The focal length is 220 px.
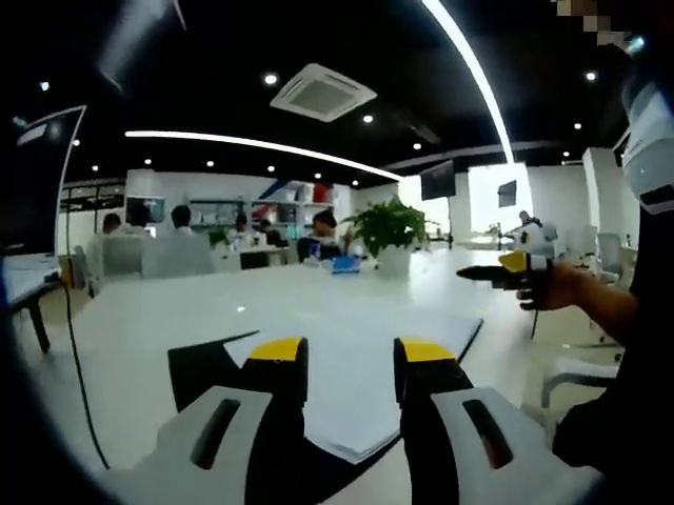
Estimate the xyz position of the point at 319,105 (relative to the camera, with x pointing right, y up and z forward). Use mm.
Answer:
(-345, 1765, 2374)

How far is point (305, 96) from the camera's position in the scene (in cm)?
213.9

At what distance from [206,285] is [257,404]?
33.77 inches

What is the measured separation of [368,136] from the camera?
4161 millimetres

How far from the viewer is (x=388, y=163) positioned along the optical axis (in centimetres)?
574.3

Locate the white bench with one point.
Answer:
[137, 316]

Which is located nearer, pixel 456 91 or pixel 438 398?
pixel 438 398

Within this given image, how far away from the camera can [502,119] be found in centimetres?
275.8

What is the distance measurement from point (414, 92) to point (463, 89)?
2.459 feet

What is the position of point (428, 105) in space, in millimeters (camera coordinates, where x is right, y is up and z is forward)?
(1283, 2241, 2858)

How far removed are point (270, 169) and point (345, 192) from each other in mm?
2421

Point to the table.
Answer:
(158, 326)

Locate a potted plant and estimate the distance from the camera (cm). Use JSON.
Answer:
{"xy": [387, 234], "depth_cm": 85.9}

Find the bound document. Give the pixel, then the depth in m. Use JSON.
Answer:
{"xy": [348, 364], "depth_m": 0.274}

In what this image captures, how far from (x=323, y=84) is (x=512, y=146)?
4215 mm

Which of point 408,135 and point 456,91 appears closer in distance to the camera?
point 456,91

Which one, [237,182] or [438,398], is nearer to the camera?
[438,398]

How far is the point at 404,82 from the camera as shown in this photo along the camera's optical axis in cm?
232.7

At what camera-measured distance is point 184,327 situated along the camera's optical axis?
34.7 centimetres

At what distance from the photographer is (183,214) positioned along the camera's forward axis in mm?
1720

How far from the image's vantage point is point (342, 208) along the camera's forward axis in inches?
259.26
